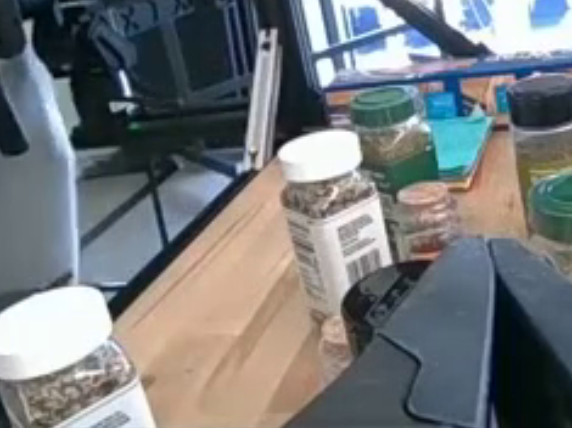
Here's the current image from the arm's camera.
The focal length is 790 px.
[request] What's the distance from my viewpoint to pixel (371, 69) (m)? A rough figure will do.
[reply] 0.80 metres
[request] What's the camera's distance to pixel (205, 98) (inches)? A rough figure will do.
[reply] 37 inches
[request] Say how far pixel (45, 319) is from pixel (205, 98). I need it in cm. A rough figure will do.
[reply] 64 centimetres
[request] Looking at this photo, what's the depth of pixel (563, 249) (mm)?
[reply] 299 millimetres
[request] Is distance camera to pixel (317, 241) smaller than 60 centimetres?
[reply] Yes
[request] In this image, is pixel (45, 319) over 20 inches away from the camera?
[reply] No
